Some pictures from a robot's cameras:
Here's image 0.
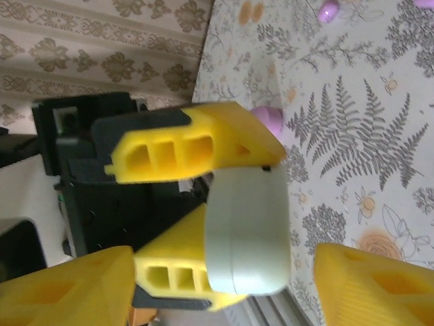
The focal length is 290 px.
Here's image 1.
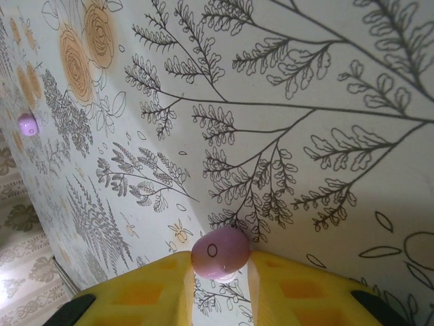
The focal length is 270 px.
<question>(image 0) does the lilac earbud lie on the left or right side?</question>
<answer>right</answer>
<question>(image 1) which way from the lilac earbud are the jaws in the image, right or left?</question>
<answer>right</answer>
